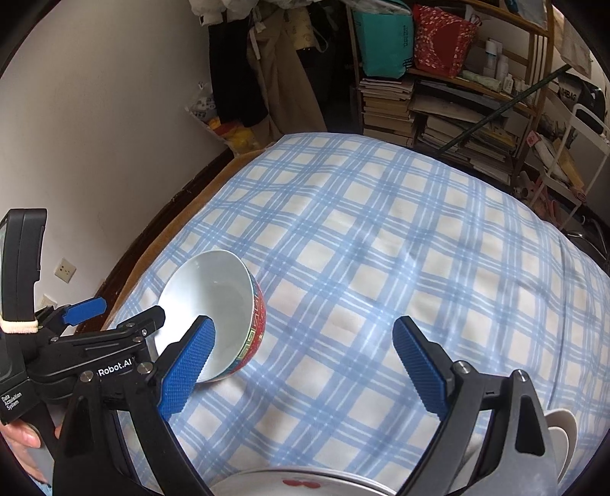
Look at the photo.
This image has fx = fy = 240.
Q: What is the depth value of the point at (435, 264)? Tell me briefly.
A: The depth of the point at (435, 264) is 20.7 cm.
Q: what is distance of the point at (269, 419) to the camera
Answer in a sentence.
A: Looking through the camera, the point at (269, 419) is about 15.4 cm away.
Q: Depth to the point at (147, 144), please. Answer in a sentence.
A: The z-distance from the camera to the point at (147, 144) is 72.8 cm.
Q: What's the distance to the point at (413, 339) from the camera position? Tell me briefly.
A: The point at (413, 339) sits 8.8 cm from the camera.
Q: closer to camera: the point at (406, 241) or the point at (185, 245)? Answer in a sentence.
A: Depth-wise, of the point at (406, 241) and the point at (185, 245), the nearer is the point at (406, 241).
